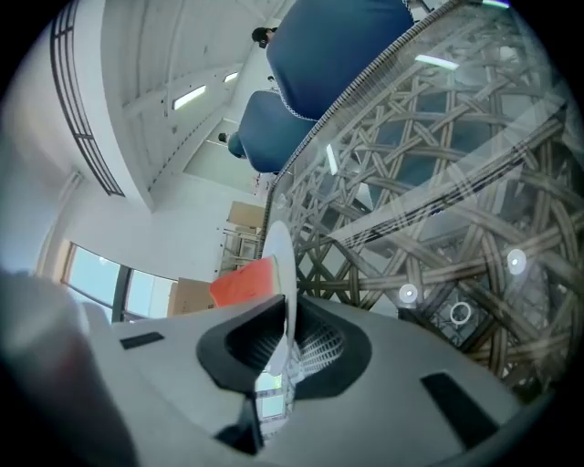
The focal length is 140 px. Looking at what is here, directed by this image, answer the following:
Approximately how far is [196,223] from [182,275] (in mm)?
1101

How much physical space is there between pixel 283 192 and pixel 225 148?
15.594 feet

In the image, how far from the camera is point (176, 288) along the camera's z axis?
3.353 feet

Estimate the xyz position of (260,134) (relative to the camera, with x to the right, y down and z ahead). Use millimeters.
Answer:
(-155, -478, 610)

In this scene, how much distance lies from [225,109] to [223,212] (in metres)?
4.692

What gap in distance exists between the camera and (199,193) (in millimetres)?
2865

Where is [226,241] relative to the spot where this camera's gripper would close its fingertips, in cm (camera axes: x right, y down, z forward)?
(-116.7, 17.9, 225.8)

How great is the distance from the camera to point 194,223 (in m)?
2.606

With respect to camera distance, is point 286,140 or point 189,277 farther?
point 189,277

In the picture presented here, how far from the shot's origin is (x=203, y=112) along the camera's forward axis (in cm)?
307.5

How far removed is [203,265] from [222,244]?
0.762 metres

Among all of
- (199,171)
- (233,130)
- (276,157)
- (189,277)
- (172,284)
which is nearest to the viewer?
(276,157)

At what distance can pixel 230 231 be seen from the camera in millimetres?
2428

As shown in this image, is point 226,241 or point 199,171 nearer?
point 226,241

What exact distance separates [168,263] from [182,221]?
2.988 ft

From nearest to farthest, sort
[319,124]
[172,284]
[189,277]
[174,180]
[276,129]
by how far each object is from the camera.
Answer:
[319,124] < [276,129] < [172,284] < [189,277] < [174,180]

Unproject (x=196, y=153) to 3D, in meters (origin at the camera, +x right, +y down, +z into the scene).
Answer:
(-2.675, -2.123, 3.156)

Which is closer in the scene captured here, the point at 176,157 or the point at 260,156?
the point at 260,156

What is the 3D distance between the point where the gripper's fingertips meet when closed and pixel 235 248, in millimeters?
2576

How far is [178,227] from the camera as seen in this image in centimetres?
239.4

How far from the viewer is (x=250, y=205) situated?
3381 millimetres

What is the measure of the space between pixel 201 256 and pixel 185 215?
3.183 feet

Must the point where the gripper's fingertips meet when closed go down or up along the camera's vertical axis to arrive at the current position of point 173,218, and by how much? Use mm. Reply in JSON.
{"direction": "up", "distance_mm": 267}

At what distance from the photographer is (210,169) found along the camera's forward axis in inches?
127.52

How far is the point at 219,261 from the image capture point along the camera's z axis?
2012 mm

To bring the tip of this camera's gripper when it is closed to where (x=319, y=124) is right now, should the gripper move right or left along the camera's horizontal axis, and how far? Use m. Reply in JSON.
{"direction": "right", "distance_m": 0.053}

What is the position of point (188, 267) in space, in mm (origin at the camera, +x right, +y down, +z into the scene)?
(-2030, 776, 2294)
